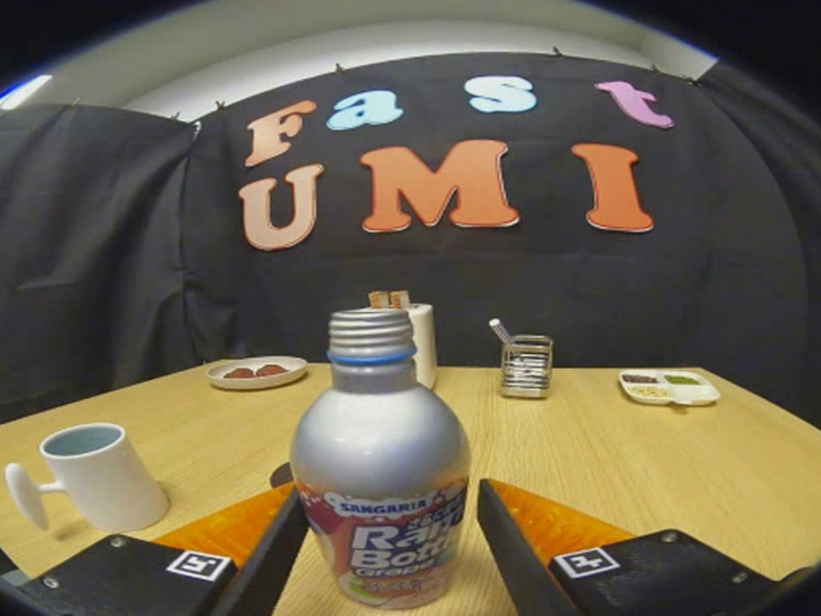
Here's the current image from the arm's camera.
[INFO] grip width for the bottle near (379, 461): 65 millimetres.
[INFO] camera-nearest of the white cup near (100, 478) and the wooden table near (668, 471): The white cup.
[INFO] the bottle near (379, 461) distance from lens: 117 millimetres.
[INFO] the white tray near (670, 387) distance from viewpoint: 496 millimetres.
